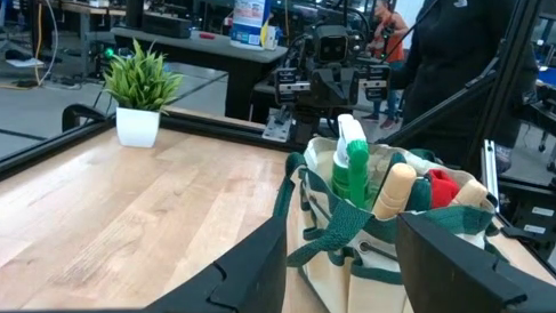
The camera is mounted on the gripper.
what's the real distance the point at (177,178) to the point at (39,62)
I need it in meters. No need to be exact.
~4.64 meters
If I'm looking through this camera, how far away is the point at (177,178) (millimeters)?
Roughly 562 millimeters.
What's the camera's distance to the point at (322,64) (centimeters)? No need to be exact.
It's about 57 centimeters away.
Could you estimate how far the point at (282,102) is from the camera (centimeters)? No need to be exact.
59 centimeters from the camera.
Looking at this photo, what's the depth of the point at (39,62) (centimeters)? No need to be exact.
It's roughly 431 centimeters from the lens.
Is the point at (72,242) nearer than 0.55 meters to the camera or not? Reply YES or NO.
YES
